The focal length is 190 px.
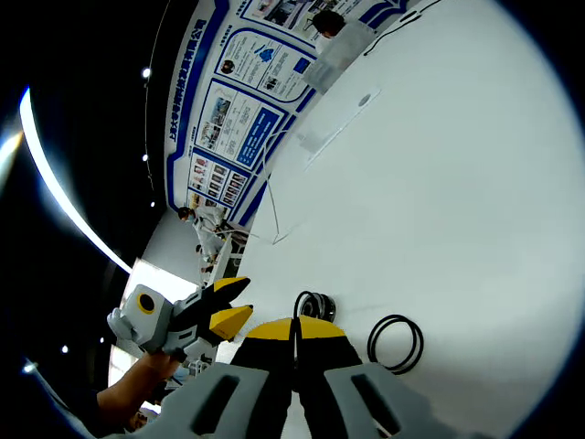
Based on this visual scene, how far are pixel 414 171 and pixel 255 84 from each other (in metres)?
2.231

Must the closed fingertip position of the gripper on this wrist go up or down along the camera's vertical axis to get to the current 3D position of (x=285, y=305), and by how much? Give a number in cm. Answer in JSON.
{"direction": "down", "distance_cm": 6.1}

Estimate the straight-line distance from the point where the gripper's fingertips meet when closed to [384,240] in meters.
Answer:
0.101

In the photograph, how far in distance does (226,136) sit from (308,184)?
2436 mm

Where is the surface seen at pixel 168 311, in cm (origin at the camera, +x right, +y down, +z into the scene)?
(-17.2, 11.4, 20.1)

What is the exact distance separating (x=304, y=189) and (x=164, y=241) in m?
4.490

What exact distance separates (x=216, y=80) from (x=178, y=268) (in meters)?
3.709

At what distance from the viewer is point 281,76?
1589 mm

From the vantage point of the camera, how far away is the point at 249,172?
9.407 feet

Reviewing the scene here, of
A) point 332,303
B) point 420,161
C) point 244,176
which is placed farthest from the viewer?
point 244,176

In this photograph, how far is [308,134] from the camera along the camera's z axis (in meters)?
0.439

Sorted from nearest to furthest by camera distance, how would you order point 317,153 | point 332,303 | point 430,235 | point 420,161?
point 430,235 → point 420,161 → point 332,303 → point 317,153

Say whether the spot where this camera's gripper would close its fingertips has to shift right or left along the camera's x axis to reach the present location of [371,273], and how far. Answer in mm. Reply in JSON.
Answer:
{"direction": "right", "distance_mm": 65}

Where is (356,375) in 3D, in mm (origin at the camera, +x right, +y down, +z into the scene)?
(20, 50, 49)

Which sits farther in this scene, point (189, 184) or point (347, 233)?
point (189, 184)

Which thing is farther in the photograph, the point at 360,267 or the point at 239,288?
the point at 239,288

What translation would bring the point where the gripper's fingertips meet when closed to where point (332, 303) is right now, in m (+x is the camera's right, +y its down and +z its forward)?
(0.034, 0.018, 0.064)

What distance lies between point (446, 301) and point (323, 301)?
0.398 ft

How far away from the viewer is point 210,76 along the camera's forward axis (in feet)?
5.176

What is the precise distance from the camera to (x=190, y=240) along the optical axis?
3.983 m

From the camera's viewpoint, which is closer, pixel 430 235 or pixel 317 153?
pixel 430 235

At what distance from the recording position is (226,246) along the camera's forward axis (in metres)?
2.106

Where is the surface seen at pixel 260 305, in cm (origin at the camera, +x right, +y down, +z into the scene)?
(-7.6, 16.7, 37.9)

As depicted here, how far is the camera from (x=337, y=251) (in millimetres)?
226

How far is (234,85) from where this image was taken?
169.8cm

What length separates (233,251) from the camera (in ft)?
7.274

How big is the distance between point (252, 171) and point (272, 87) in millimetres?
1385
